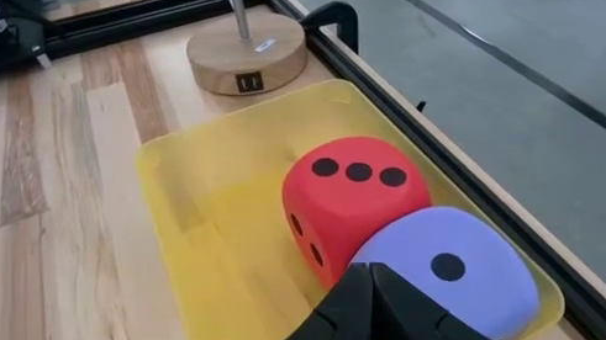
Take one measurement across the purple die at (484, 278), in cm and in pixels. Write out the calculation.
True span ≈ 8.7 cm
Endpoints: (389, 225), (538, 309)
Apparent span = √((538 - 389)² + (309 - 225)²) = 171 px
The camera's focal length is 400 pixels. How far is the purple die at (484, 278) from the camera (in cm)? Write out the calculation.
Distance from the camera = focal length × true span / apparent span = 400 × 8.7 / 171 = 20.4 cm
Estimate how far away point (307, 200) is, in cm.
24.4
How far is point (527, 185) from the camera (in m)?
1.464
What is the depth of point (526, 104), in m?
1.772
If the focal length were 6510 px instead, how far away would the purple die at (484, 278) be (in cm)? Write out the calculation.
Distance from the camera = focal length × true span / apparent span = 6510 × 8.7 / 171 = 331.2 cm
